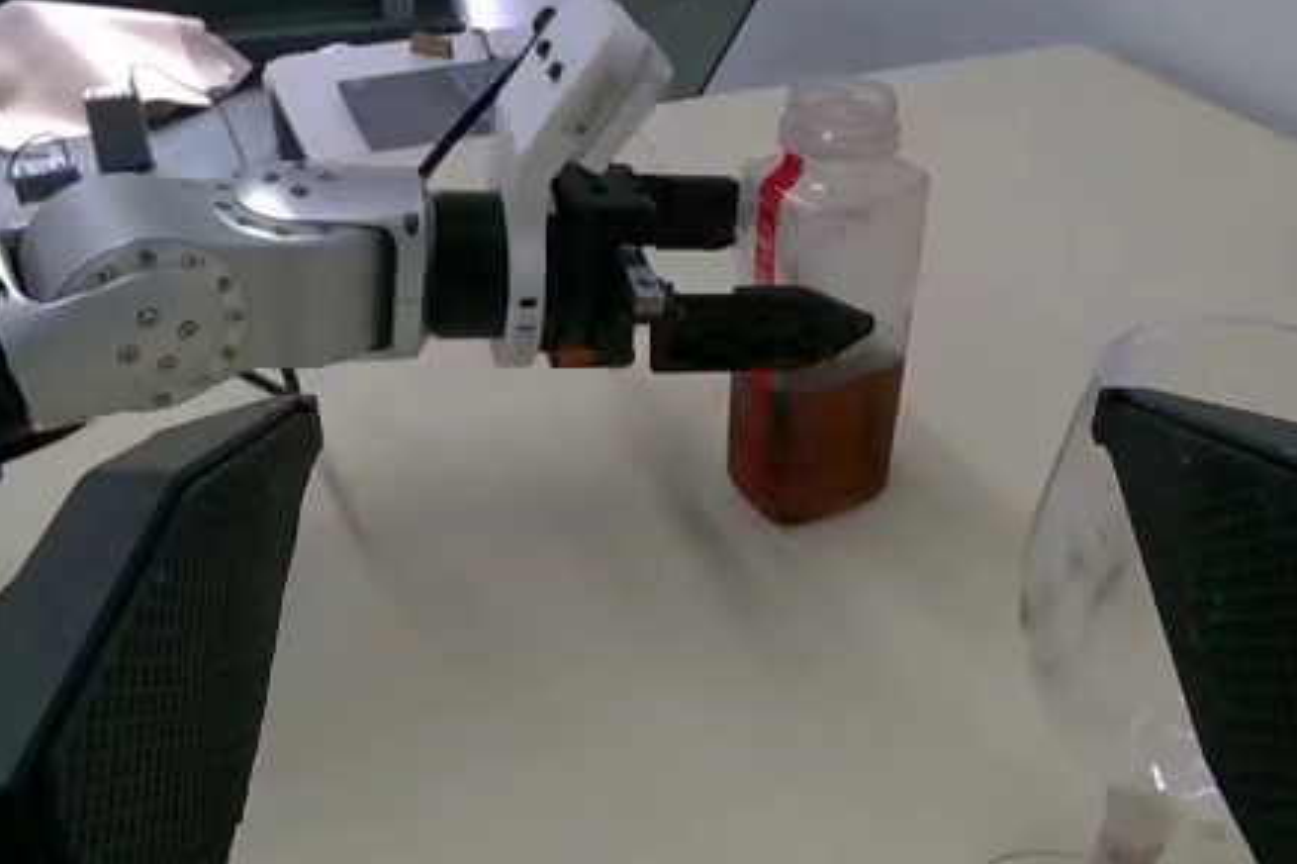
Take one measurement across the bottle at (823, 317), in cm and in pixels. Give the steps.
True size ≈ 15.0 cm
Edges: (806, 519), (844, 81)
Size in pixels = √((844 − 806)² + (519 − 81)²) = 440 px
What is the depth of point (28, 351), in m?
0.30
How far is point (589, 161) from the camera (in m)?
0.35
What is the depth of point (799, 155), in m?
0.36
